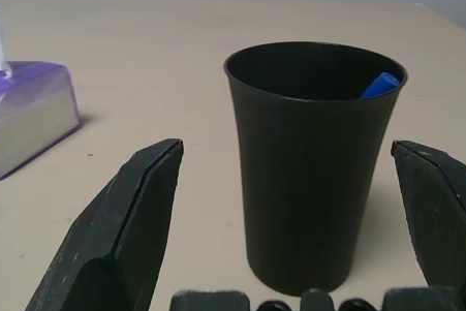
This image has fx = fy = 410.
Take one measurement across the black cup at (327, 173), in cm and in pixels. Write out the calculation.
Physical size ≈ 13.4 cm
Opposite edges: (312, 42), (341, 284)
Apparent size = √((341 - 312)² + (284 - 42)²) = 244 px
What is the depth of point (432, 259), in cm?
9.7
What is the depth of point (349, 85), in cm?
22.4
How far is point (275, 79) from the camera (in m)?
0.226
